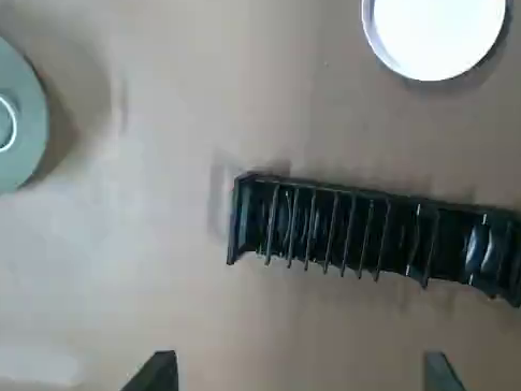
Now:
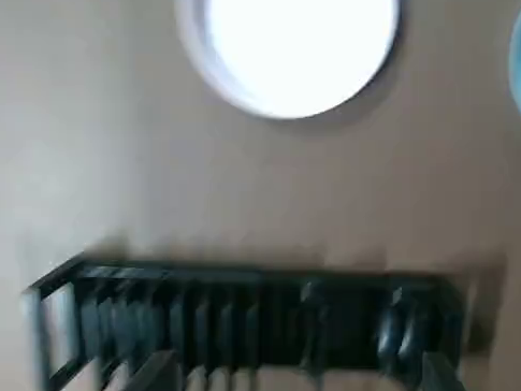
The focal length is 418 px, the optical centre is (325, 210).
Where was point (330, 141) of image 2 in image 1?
[447, 102]
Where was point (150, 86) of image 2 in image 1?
[327, 52]
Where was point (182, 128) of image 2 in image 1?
[343, 83]
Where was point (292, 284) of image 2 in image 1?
[408, 203]
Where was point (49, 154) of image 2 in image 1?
[247, 93]
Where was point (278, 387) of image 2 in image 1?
[381, 290]
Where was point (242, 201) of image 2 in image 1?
[377, 140]
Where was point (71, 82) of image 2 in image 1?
[273, 44]
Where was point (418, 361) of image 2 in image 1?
[497, 269]
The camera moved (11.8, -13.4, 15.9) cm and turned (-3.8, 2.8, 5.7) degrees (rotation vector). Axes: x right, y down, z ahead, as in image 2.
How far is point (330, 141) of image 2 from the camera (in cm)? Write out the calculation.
Match in image 1: (447, 102)
Lens distortion: small
Without the rotation = (447, 102) rotated by (3.8, -2.8, -5.7) degrees = (415, 63)
Shift in x = 415 − 330 = 85 px
Pixels from centre = 415 − 325 = 90 px
Depth = (focal length × move right − pixels from centre × move ahead) ÷ shift = (418 × 11.8 − 90 × 15.9) ÷ 85 = (4932.4 − 1431) ÷ 85 = 3501.4 ÷ 85 = 41.2 cm
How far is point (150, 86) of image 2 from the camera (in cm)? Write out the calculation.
Match in image 1: (327, 52)
Lens distortion: small
Without the rotation = (327, 52) rotated by (3.8, -2.8, -5.7) degrees = (289, 21)
Shift in x = 289 − 150 = 139 px
Pixels from centre = 289 − 325 = -36 px
Depth = (focal length × move right − pixels from centre × move ahead) ÷ shift = (418 × 11.8 − (-36) × 15.9) ÷ 139 = (4932.4 − (-572.4)) ÷ 139 = 5504.8 ÷ 139 = 39.6 cm
